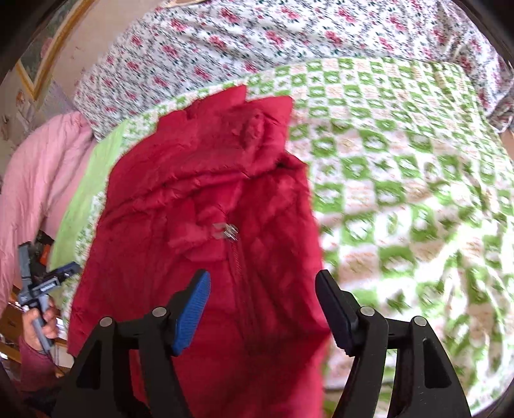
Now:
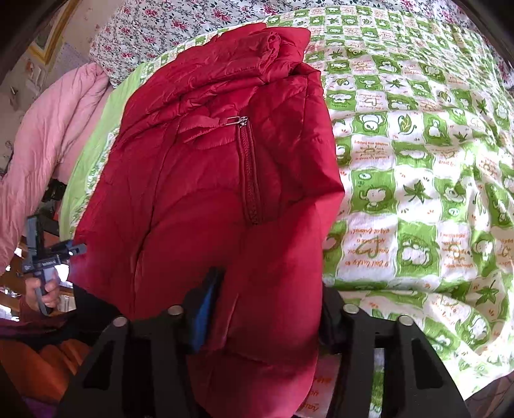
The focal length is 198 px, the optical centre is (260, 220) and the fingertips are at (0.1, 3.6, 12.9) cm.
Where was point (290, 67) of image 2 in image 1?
[276, 159]
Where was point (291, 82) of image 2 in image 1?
[278, 185]
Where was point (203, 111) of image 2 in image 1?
[189, 207]
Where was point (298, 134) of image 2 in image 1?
[290, 267]
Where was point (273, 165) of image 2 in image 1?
[266, 297]
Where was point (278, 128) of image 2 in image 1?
[268, 252]
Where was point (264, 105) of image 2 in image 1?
[253, 216]
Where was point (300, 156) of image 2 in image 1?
[293, 295]
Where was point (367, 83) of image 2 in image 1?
[354, 170]
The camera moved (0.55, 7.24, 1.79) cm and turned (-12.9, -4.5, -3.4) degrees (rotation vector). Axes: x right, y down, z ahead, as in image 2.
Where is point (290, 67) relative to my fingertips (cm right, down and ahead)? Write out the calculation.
Same point in image 1: (276, 159)
Lens distortion: too large to triangulate
Depth by eye: about 20.2 cm
Right of the camera: about 4.0 cm
Down from the camera: about -20.3 cm
From the fingertips = (right, down, depth) - fingertips = (4.0, -20.3, 20.2) - (0.1, 3.6, 12.9) = (3.9, -23.9, 7.3) cm
Is that point where the fingertips would close? no
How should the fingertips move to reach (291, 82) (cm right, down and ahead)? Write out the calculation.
Same point in image 1: (278, 185)
Lens distortion: too large to triangulate
Depth by eye: about 18.3 cm
Right of the camera: about 3.5 cm
Down from the camera: about -15.6 cm
From the fingertips = (right, down, depth) - fingertips = (3.5, -15.6, 18.3) - (0.1, 3.6, 12.9) = (3.4, -19.2, 5.4) cm
Is that point where the fingertips would close? no
